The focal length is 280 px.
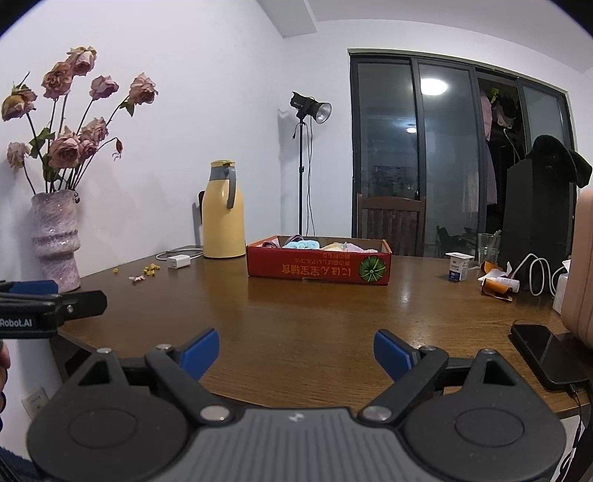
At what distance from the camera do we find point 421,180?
2062 mm

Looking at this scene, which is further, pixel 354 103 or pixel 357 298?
pixel 354 103

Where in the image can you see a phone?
[545, 352]

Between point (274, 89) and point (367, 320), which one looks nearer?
point (367, 320)

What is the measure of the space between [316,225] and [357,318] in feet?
6.332

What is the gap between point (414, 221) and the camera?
1.481 meters

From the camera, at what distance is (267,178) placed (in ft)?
6.539

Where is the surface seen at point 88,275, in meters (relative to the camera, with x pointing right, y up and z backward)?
(-0.628, -0.022, -0.648)

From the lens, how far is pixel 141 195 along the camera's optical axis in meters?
0.843

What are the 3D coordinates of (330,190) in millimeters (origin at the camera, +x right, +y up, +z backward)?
(268, 638, -2210)

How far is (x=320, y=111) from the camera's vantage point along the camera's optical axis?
1808 mm

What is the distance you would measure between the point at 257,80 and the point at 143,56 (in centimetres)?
111.1

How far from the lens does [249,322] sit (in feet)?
1.320

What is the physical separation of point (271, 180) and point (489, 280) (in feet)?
6.062

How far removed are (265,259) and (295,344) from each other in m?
0.318

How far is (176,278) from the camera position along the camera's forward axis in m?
0.630

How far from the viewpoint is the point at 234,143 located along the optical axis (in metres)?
1.458

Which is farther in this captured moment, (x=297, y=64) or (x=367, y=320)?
(x=297, y=64)
